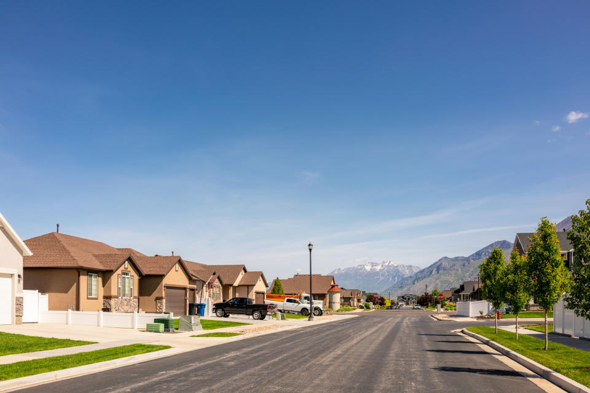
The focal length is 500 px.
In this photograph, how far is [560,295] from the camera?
1903 centimetres

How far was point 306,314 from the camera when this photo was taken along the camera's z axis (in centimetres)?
5831

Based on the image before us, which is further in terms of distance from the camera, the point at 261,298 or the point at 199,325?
the point at 261,298

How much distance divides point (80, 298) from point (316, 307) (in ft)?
100

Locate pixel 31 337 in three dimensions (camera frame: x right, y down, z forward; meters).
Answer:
(-12.18, 6.51, 22.86)

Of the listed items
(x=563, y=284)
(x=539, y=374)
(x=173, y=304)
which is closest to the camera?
(x=539, y=374)

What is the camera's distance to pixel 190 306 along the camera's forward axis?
5100 cm

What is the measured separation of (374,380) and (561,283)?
10.4 m

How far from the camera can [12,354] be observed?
17.8 meters

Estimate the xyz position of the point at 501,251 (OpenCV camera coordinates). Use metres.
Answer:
(12.96, 3.45, 31.06)

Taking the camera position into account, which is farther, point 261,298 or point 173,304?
point 261,298

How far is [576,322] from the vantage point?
25656 mm

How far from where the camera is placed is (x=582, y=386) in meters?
11.5

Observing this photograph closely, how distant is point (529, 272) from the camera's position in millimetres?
19625

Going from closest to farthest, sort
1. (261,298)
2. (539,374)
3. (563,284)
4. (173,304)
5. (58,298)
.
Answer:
(539,374), (563,284), (58,298), (173,304), (261,298)

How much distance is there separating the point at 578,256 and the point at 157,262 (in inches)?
1565

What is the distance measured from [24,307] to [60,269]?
6.29 meters

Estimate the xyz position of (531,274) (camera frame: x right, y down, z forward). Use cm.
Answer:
(936, 310, 1962)

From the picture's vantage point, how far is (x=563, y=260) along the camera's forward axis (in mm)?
19719

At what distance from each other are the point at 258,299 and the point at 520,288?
54583 mm

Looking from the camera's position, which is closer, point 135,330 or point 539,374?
point 539,374

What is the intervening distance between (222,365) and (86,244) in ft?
107

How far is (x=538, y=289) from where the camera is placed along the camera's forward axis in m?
19.2
